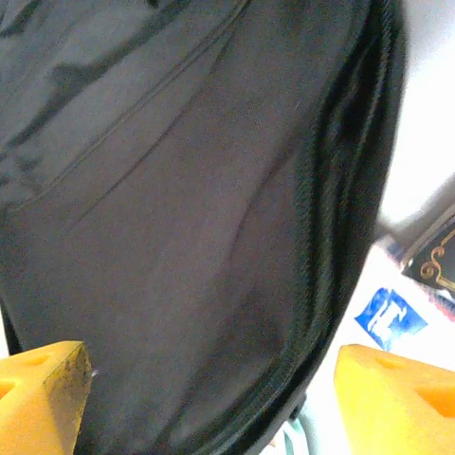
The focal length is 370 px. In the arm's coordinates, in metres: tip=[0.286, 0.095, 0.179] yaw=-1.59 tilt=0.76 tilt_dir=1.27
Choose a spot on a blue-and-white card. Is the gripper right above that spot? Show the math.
Blue-and-white card: at (390, 318)
Going straight down, the gripper lands at: (407, 230)
Error right in the picture ≈ 0.002 m
Error up in the picture ≈ -0.048 m
Picture right, in the arm's axes = (cos(yaw), sin(yaw)) = (cos(-1.59), sin(-1.59)) = (-0.019, -1.000)
Picture up, in the arm's axes = (-sin(yaw), cos(yaw)) = (1.000, -0.019)
Move = error right × picture right + error up × picture up = 0.002 × (-0.019, -1.000) + (-0.048) × (1.000, -0.019) = (-0.048, -0.001) m
Goal = tip + move = (0.286, 0.095) + (-0.048, -0.001) = (0.238, 0.094) m
Distance to move = √((-0.048)² + (-0.001)²) = 0.048 m
Lined up (within 0.02 m)? 0.048 ≥ 0.02, so no
